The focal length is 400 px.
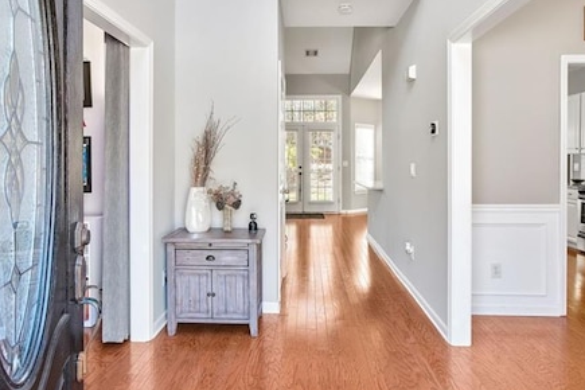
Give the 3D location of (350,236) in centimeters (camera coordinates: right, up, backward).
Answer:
(99, -69, -691)

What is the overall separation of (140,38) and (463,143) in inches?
88.9

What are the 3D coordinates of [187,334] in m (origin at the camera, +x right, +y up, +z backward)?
(-0.78, -1.02, -3.01)

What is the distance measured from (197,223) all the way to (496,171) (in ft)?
8.09

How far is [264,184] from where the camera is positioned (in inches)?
129

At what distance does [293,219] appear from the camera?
8.77 m

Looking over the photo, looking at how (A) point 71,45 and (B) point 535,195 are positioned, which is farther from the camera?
(B) point 535,195

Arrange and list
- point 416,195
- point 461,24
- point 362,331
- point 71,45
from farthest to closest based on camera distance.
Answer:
1. point 416,195
2. point 362,331
3. point 461,24
4. point 71,45

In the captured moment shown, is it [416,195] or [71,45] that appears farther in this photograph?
[416,195]

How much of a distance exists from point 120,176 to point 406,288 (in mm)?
2797

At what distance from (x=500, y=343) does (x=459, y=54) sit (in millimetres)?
2021

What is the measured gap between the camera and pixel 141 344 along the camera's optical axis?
282cm

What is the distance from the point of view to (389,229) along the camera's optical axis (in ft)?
15.6

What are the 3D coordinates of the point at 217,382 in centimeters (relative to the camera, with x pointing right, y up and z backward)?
(-43, -106, -234)

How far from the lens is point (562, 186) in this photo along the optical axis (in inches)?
128

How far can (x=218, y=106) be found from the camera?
3.22 metres

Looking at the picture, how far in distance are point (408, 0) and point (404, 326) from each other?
283 centimetres

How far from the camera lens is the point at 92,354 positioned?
2.70 meters

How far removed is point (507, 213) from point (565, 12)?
172cm

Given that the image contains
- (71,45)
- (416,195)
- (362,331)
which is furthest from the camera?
(416,195)

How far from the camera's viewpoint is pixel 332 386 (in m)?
2.29

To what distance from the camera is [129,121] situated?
2739 mm

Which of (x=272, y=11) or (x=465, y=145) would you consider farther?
(x=272, y=11)
